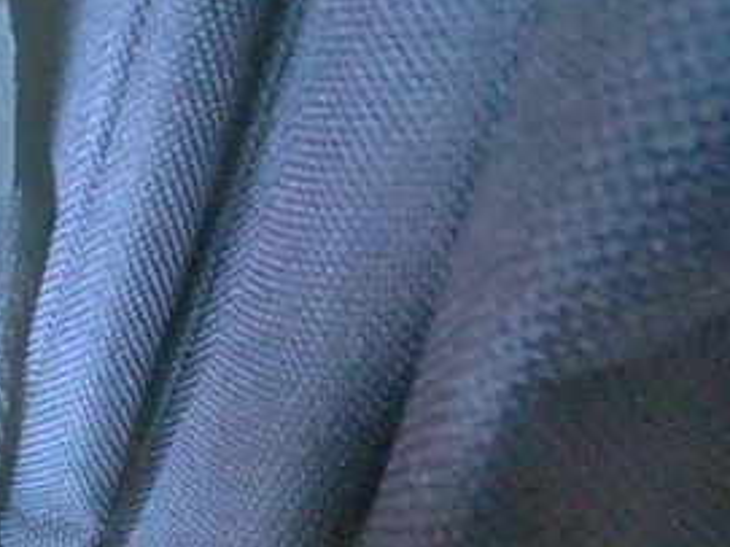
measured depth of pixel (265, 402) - 4 in.
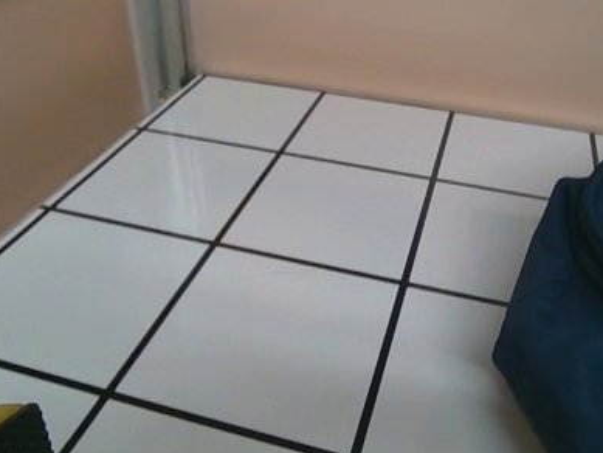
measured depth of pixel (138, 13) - 18 in.
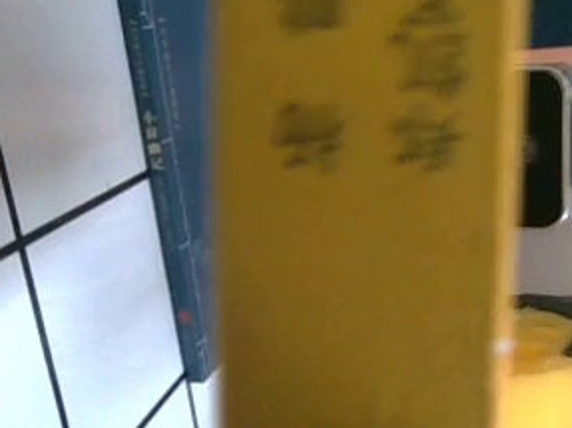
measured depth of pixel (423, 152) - 2 in.
